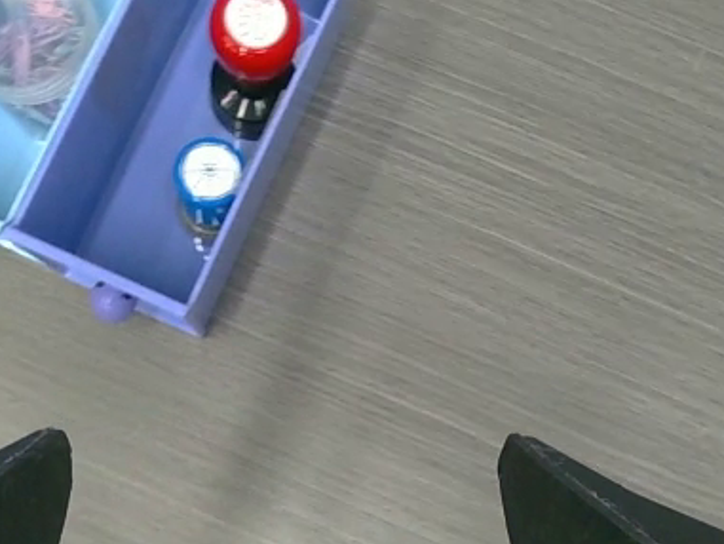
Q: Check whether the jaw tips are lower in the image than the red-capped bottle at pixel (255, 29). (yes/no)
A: Yes.
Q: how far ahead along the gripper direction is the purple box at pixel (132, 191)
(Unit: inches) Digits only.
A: 7.9
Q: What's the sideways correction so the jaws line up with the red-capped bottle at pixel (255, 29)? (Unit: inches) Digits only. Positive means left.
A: 0.5
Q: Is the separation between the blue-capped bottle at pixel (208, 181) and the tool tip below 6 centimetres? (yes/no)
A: No.
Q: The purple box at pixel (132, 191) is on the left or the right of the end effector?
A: left
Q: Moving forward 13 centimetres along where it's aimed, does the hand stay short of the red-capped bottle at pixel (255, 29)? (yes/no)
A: Yes.
